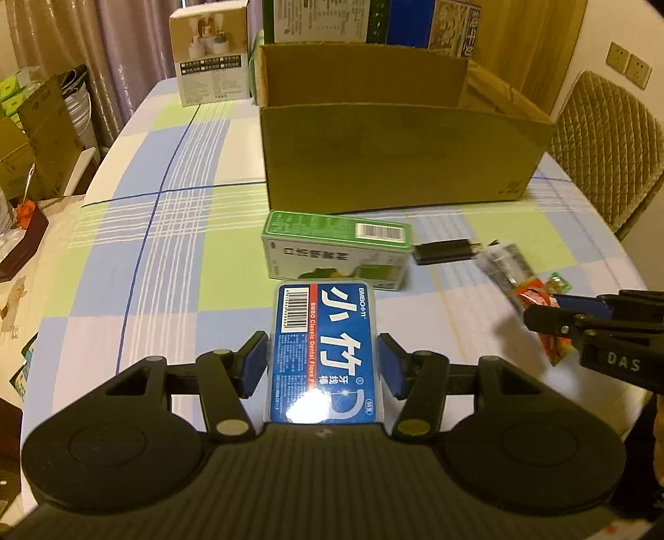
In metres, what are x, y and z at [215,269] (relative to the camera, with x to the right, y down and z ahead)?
(-0.100, 0.005, 0.276)

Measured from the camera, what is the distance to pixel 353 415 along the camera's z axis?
120 mm

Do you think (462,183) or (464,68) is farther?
(464,68)

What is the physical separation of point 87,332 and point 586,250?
1.976ft

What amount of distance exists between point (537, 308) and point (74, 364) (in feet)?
1.237

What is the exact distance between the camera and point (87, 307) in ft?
0.781

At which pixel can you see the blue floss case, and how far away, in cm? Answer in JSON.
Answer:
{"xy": [325, 353], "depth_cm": 13.9}

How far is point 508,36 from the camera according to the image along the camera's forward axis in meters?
0.573

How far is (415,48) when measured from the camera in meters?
0.361

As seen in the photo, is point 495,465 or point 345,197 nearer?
point 495,465

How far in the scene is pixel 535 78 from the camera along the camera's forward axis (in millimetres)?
689

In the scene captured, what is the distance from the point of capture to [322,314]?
15.2 centimetres

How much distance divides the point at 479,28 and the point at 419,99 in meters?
0.451

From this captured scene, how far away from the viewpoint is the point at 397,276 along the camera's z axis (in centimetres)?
25.2

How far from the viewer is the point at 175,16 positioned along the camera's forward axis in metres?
0.339

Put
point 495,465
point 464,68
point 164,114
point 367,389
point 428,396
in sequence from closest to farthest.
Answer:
1. point 495,465
2. point 428,396
3. point 367,389
4. point 464,68
5. point 164,114

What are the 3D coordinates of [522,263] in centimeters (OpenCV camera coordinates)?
(20.0, 0.0, 26.5)

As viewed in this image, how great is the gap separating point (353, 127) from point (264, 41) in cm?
30.8
